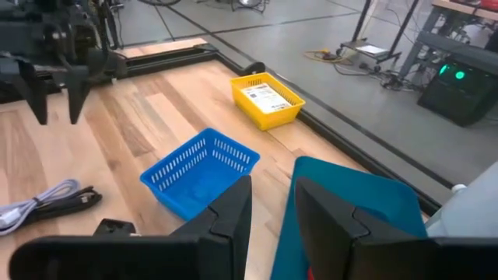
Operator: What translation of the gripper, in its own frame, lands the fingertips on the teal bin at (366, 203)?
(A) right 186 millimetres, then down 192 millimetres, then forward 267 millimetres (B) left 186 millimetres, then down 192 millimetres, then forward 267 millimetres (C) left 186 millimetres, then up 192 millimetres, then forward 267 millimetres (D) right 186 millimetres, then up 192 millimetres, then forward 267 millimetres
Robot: (A) right 186 millimetres, then down 192 millimetres, then forward 267 millimetres
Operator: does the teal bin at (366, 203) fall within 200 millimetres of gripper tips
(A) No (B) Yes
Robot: (A) No
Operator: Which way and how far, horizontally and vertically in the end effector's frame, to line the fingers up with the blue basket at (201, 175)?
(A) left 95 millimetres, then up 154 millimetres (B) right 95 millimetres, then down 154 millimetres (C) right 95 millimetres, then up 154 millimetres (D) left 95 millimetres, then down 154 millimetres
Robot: (D) left 95 millimetres, then down 154 millimetres
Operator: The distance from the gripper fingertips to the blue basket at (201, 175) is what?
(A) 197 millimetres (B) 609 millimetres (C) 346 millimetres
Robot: (C) 346 millimetres
